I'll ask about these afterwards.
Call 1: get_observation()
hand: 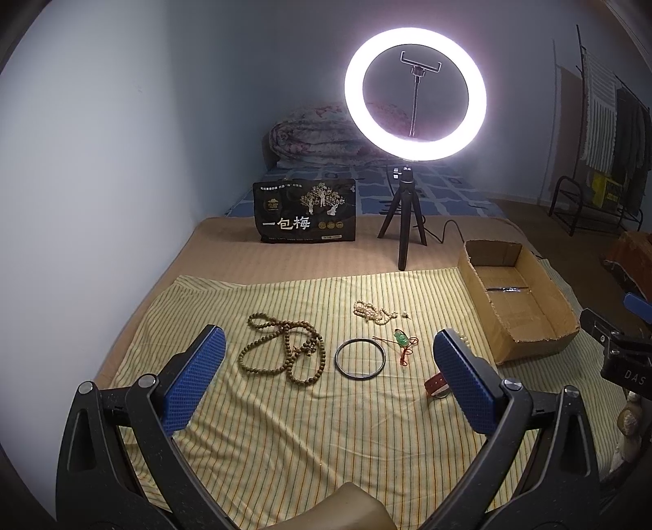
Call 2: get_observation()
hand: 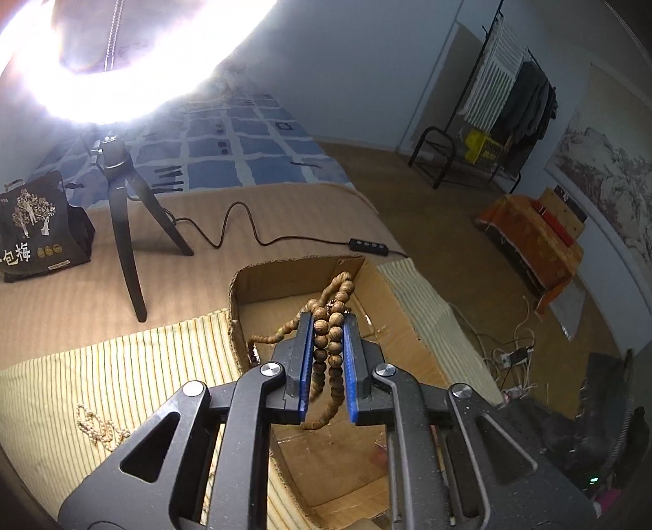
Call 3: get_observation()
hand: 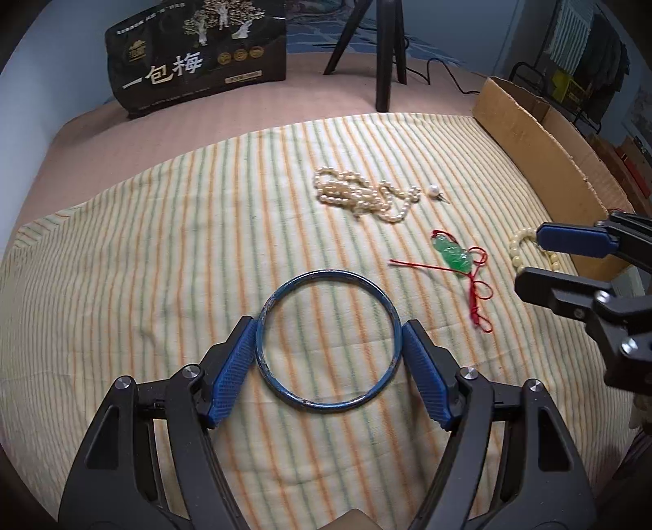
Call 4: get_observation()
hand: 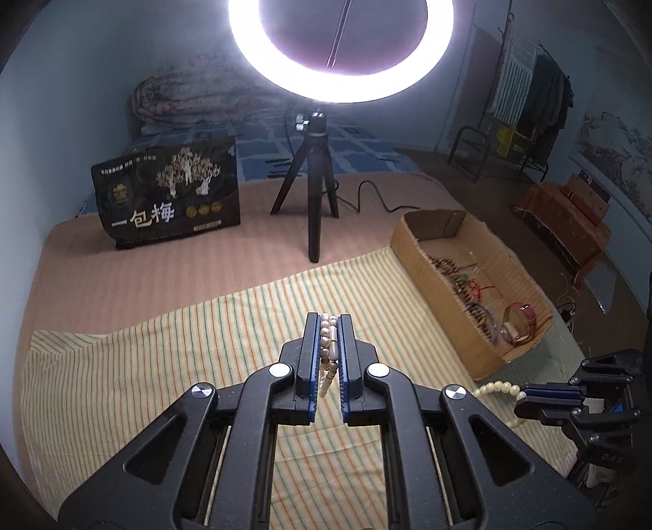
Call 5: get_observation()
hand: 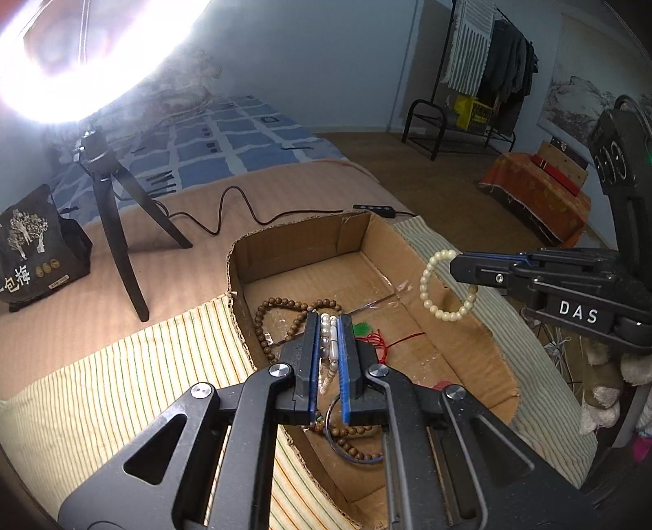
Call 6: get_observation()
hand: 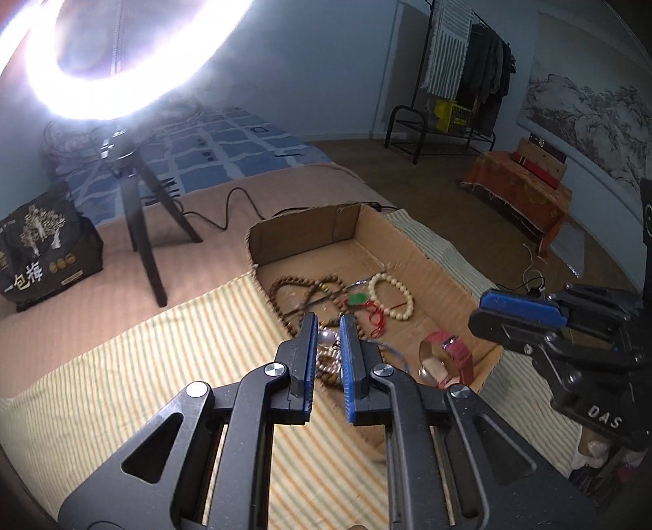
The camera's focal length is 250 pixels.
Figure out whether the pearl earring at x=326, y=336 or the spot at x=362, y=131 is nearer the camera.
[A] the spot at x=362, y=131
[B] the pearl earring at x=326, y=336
[B] the pearl earring at x=326, y=336
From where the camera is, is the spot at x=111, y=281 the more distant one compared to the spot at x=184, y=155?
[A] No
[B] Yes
[A] No
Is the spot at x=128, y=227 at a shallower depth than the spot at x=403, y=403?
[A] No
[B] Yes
[A] No
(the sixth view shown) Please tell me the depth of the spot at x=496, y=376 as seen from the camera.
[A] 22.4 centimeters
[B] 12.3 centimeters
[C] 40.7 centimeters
[A] 22.4 centimeters
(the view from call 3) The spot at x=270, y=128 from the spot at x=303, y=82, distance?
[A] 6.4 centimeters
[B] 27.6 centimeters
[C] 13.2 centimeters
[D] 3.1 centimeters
[C] 13.2 centimeters
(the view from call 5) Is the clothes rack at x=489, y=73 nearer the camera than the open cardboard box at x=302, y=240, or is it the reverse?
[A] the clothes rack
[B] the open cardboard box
[B] the open cardboard box
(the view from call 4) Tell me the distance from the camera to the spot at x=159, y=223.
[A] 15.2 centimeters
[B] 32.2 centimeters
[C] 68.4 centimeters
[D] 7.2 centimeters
[B] 32.2 centimeters
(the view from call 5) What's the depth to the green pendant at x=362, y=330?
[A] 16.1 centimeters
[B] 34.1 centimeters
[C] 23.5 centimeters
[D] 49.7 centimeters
[C] 23.5 centimeters
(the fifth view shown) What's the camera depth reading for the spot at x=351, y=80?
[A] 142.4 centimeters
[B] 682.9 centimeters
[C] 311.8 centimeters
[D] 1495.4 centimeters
[A] 142.4 centimeters
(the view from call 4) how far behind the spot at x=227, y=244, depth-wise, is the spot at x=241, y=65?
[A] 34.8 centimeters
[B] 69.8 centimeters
[A] 34.8 centimeters
